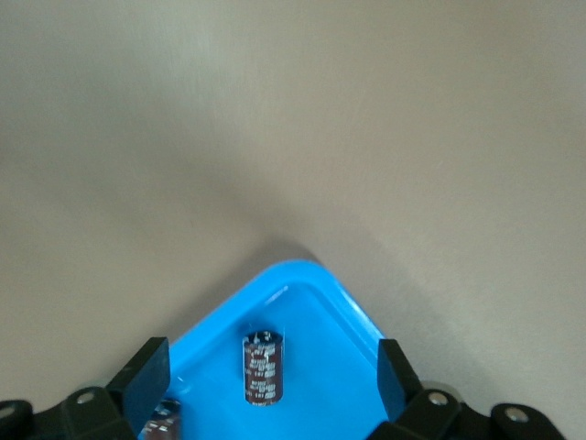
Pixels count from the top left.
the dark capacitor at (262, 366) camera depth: 23.6 cm.
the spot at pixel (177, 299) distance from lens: 27.7 cm.
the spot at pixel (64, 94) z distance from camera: 26.6 cm.
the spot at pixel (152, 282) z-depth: 27.7 cm.
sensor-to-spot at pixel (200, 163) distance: 26.8 cm.
